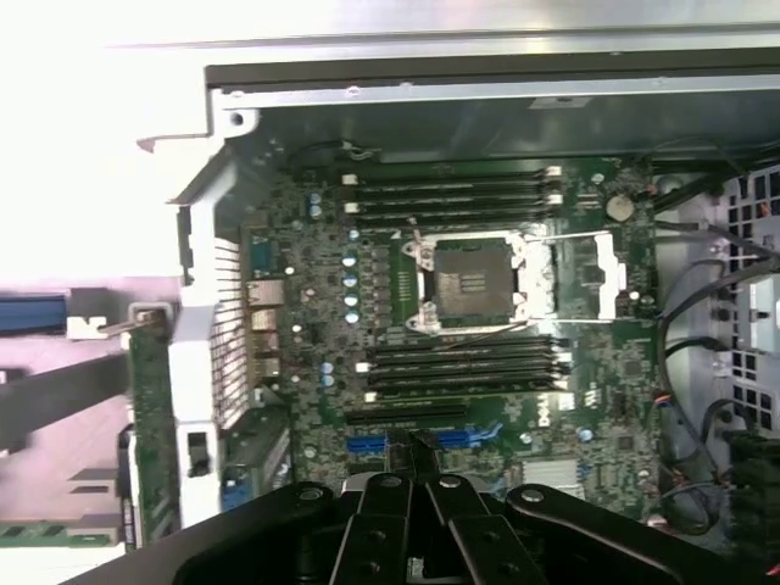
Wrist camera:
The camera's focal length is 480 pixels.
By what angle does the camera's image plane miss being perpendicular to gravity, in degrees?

Roughly 1 deg

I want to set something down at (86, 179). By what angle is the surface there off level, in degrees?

Roughly 0 deg

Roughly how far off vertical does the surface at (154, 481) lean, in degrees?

Roughly 3 deg

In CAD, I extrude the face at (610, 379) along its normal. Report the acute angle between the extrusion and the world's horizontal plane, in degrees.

Roughly 88 deg

